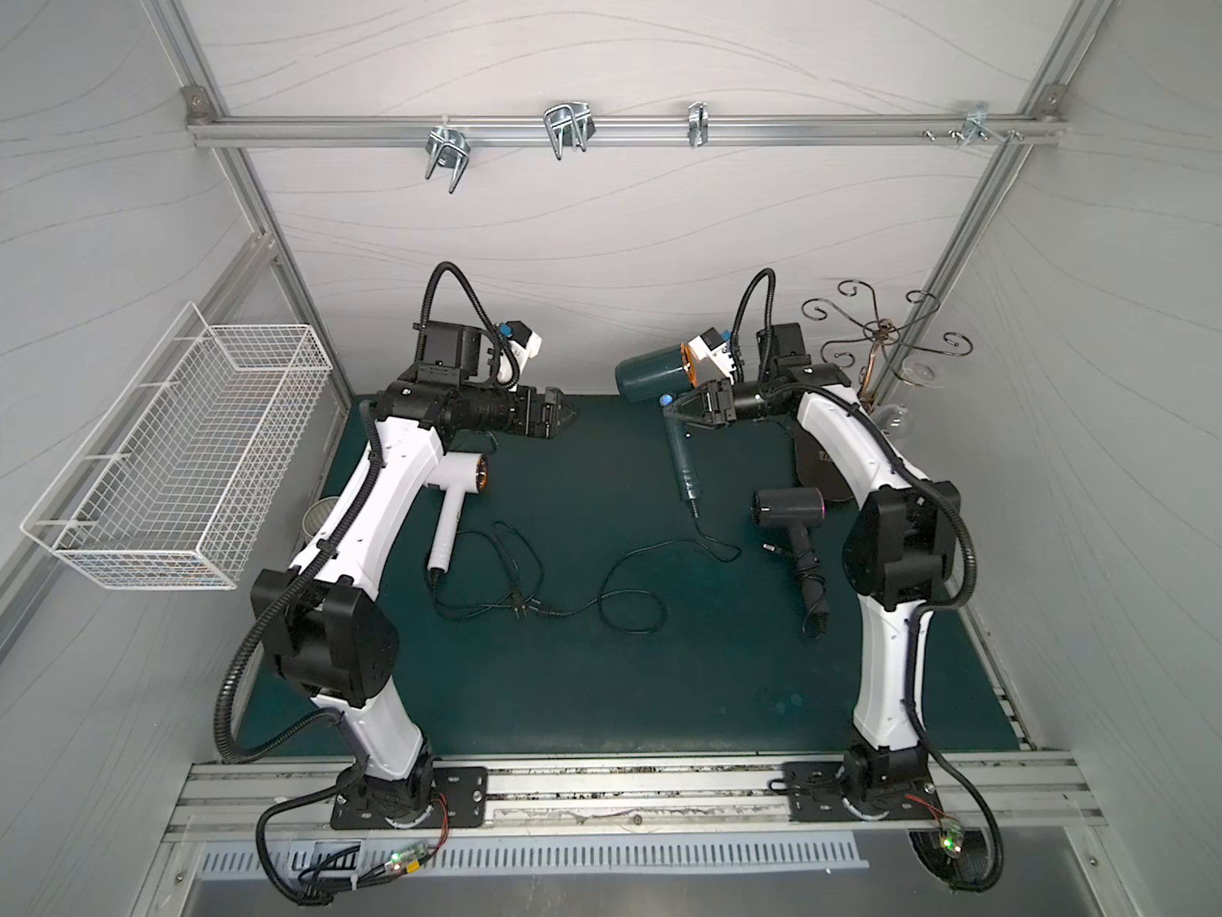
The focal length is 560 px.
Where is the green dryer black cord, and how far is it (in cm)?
(535, 615), 91.4 cm
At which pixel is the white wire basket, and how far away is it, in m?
(183, 481), 0.701 m
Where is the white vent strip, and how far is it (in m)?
(298, 858), 0.712 m
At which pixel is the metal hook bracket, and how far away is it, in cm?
(454, 145), 81.0 cm
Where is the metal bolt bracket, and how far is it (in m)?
(977, 124), 0.782 m
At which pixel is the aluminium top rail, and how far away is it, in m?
(205, 131), 0.791 m
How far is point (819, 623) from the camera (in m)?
0.889
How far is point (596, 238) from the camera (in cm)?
98.3
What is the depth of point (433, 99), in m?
0.816
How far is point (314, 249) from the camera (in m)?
0.996
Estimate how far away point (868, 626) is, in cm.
63.5
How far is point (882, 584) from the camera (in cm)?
59.1
